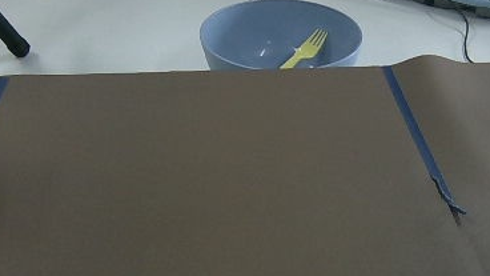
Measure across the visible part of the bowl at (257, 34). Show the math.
Real size ≈ 19.4 cm
Edge pixels: (200, 36), (360, 31)
Apparent size = sqrt((360 - 200)^2 + (36 - 31)^2) = 160 px
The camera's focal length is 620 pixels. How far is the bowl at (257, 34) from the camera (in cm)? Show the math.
Depth = focal length * real size / apparent size = 620 * 19.4 / 160 = 75.2 cm
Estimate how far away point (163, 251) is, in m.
0.447
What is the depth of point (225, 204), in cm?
48.9
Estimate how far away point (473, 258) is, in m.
0.455
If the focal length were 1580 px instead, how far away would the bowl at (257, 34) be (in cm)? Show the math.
Depth = focal length * real size / apparent size = 1580 * 19.4 / 160 = 191.6 cm
